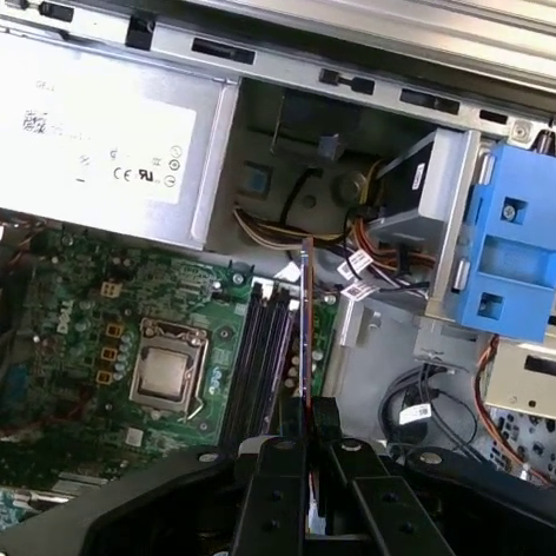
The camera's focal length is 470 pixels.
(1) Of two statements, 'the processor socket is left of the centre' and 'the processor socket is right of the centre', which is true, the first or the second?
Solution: The first
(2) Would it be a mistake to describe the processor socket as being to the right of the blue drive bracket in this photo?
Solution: Yes
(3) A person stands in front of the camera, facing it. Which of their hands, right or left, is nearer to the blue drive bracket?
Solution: Left
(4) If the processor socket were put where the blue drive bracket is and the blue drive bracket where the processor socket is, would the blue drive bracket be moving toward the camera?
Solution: No
